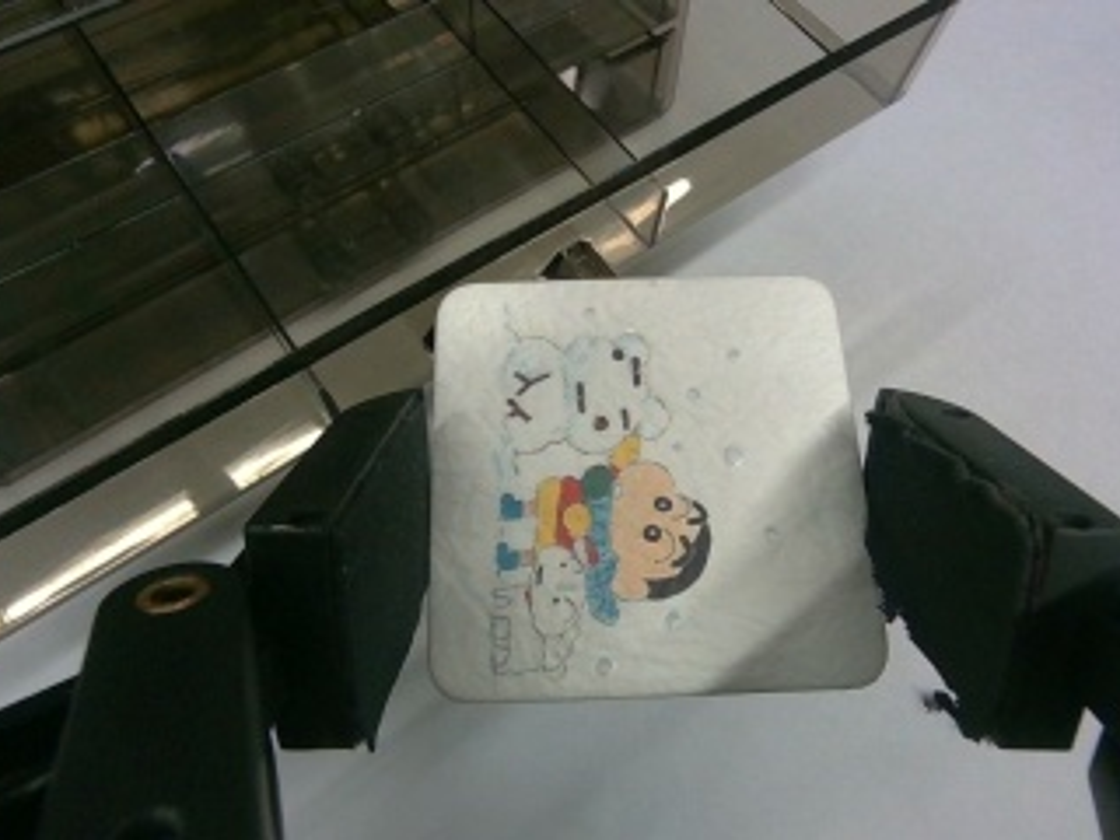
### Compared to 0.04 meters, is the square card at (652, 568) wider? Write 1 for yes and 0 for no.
1

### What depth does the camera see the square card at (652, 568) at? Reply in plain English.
In camera coordinates, the square card at (652, 568) has a depth of 0.086 meters.

